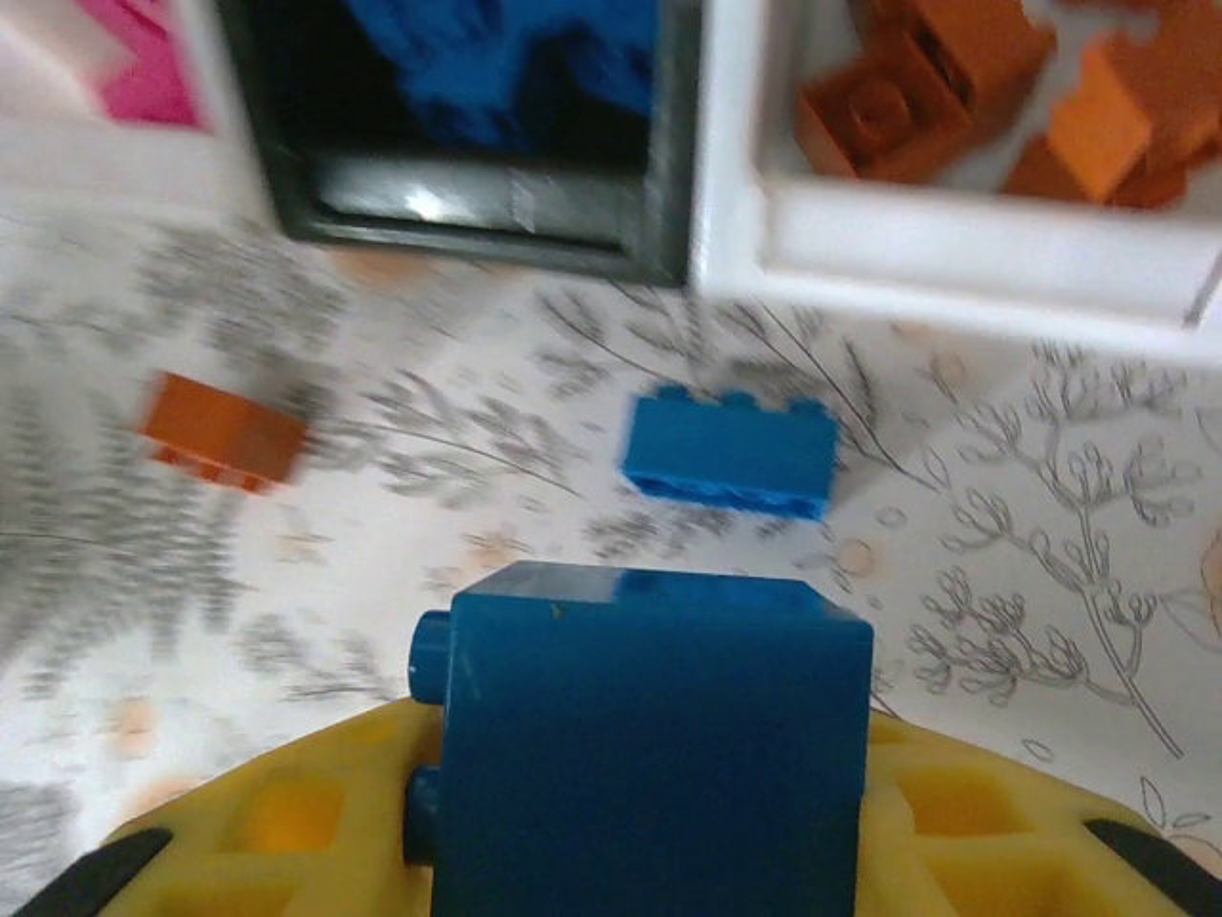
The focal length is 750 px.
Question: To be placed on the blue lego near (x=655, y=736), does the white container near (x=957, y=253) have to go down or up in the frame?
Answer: down

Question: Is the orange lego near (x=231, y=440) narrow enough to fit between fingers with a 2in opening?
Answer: Yes.

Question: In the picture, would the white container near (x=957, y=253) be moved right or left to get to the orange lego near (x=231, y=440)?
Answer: left

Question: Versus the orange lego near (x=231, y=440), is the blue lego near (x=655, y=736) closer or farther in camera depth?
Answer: closer

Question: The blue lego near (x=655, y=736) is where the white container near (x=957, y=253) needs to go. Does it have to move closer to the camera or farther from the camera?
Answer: closer

